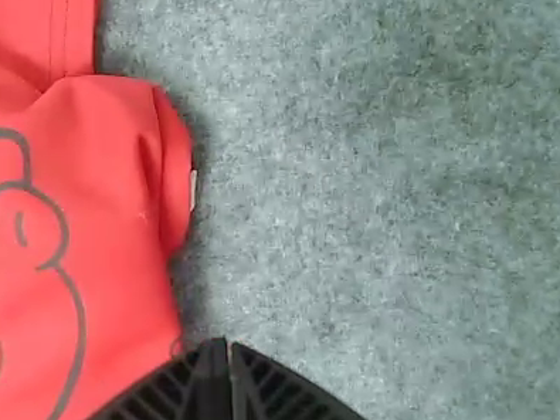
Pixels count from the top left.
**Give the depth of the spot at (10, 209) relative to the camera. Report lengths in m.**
0.194 m.

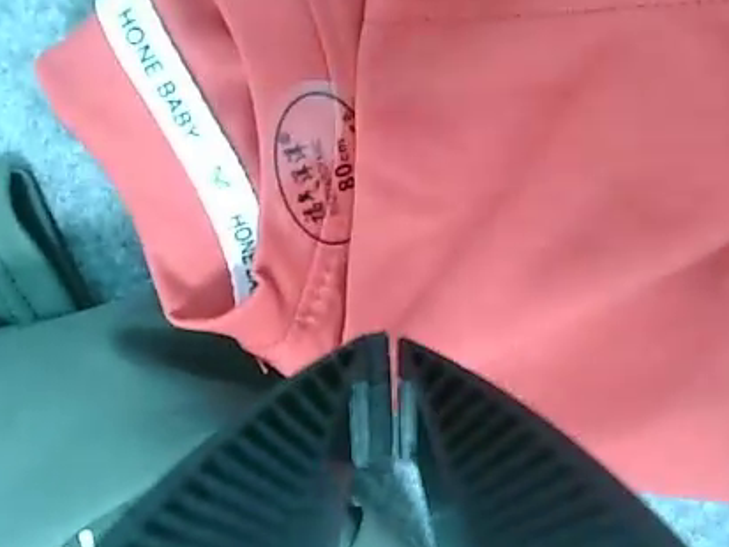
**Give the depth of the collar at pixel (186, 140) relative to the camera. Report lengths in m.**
0.154 m.

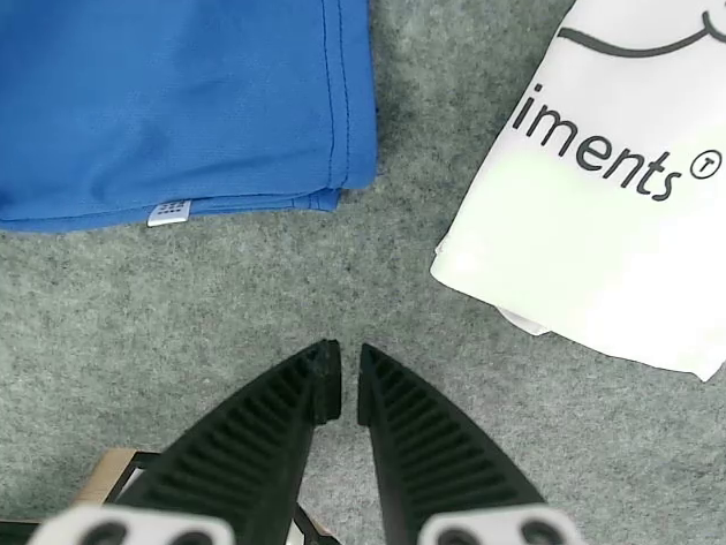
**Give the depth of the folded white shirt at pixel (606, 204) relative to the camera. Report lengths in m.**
0.203 m.

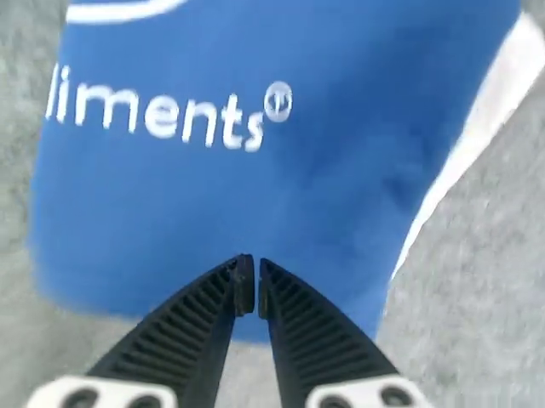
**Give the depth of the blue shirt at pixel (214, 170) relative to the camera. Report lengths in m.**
0.148 m.

